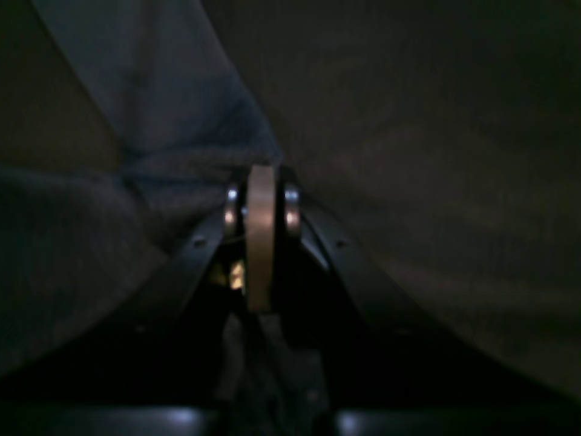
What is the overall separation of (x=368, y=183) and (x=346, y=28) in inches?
3.90

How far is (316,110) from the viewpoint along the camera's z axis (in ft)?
0.666

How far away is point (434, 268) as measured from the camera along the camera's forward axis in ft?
0.605

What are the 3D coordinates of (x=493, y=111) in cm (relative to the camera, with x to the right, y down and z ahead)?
(11.6, -6.1, 19.8)

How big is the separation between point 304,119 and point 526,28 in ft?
0.464

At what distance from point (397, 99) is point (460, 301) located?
119 millimetres

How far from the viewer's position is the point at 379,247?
188 mm

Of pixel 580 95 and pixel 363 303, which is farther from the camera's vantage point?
pixel 580 95

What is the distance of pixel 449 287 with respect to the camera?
0.598 ft

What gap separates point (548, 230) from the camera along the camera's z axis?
0.185 meters

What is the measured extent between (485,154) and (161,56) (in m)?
0.200

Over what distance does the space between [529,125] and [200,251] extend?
0.668 feet

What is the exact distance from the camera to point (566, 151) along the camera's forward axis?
0.629 ft

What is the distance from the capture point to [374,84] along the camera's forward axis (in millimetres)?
203

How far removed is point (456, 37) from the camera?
20.5 centimetres

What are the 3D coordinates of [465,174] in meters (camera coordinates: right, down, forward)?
(0.098, -0.025, 0.193)

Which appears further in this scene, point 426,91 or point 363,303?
point 426,91

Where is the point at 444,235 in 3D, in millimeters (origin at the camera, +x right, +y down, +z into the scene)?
(84, 10, 187)

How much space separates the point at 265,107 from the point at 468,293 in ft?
0.507

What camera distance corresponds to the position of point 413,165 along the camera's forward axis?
19.5cm
